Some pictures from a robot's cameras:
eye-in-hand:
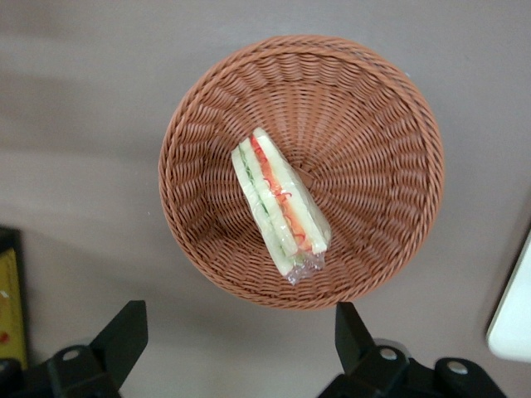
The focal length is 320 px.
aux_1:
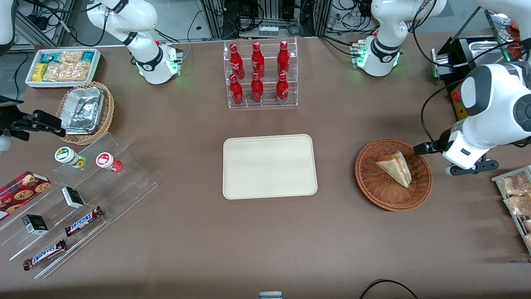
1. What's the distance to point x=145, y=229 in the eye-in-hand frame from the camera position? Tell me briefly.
About 16.3 inches from the camera.
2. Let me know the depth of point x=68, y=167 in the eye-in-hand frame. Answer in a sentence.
Its depth is about 15.5 inches.
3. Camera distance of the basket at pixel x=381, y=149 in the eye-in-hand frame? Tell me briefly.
Around 14.0 inches.
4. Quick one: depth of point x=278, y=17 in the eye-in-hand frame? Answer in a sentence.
I'd estimate 13.2 inches.
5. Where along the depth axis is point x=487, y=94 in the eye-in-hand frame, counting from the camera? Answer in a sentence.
The depth is 13.7 inches.
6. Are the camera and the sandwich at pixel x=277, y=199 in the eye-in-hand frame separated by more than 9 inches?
Yes
